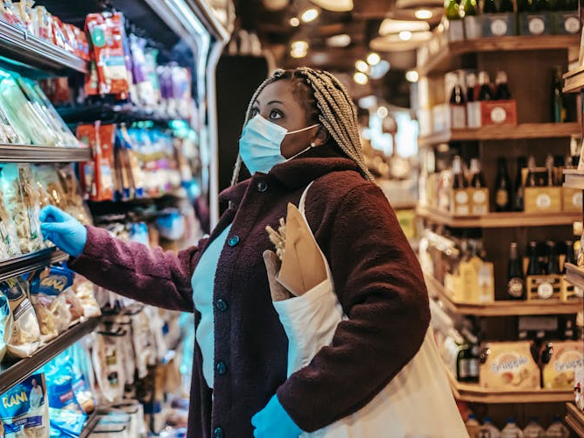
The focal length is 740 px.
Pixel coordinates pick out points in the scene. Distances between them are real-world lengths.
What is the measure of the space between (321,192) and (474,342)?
109 inches

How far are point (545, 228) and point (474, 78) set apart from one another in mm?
985

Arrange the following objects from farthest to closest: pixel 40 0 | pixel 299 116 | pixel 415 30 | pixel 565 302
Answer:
1. pixel 415 30
2. pixel 565 302
3. pixel 40 0
4. pixel 299 116

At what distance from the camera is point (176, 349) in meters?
4.51

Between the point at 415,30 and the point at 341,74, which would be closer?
the point at 415,30

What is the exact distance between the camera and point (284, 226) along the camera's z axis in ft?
6.10

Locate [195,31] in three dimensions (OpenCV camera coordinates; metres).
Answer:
(-0.55, -1.07, 4.23)

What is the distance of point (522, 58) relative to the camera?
14.5 feet

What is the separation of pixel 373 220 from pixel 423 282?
0.66 feet

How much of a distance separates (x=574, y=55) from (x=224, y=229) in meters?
3.08

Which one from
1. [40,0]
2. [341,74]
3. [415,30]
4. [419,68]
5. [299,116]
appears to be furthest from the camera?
[341,74]

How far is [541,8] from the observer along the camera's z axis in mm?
4580

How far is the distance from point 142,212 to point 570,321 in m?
2.54

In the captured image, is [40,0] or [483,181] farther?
[483,181]

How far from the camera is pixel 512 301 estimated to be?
4270 millimetres

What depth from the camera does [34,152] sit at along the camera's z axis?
2.22m

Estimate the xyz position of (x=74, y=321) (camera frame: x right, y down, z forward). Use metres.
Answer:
(-0.77, 0.36, 2.64)

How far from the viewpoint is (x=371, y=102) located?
1275cm

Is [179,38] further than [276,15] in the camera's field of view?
No

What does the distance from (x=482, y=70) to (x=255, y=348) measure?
9.73 ft

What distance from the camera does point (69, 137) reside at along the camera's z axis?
2.74 metres

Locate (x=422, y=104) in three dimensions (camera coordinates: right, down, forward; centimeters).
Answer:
(99, -87, 561)

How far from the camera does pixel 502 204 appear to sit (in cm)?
433
